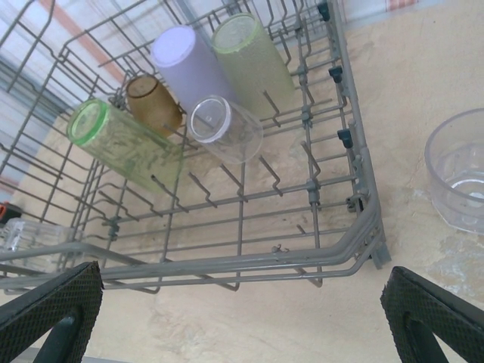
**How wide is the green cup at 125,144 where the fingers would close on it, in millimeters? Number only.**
67

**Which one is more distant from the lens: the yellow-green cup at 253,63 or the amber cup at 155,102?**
amber cup

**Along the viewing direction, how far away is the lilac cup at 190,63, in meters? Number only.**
0.343

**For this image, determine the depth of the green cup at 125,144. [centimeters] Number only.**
36.2

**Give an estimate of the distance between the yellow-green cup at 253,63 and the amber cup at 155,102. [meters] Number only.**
0.168

